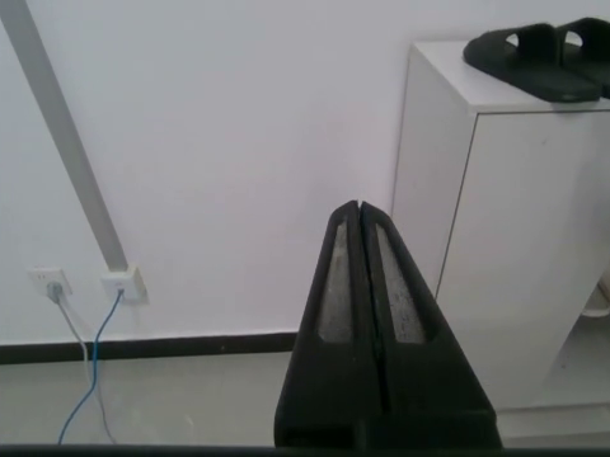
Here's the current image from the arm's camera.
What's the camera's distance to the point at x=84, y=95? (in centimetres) 58.3 centimetres from the camera.
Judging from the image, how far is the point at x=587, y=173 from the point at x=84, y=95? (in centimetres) Around 62.8 centimetres.
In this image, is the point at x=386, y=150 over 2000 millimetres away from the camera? No.
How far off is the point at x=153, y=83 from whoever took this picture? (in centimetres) Looks like 57.7 centimetres.
